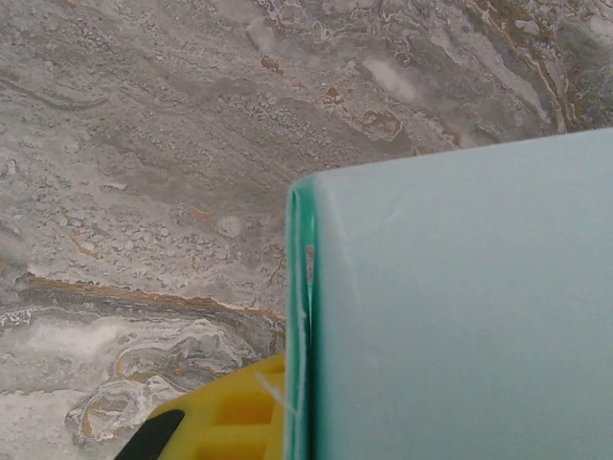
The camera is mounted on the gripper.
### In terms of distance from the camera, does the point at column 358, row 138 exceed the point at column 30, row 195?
Yes

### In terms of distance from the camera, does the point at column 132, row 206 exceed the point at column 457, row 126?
No

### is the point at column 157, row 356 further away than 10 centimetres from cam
Yes

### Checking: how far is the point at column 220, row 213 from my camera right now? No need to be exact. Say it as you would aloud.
Eighteen centimetres

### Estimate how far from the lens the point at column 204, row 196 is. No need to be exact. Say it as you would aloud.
Eighteen centimetres

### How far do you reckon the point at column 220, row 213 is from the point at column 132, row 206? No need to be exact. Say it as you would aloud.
Four centimetres

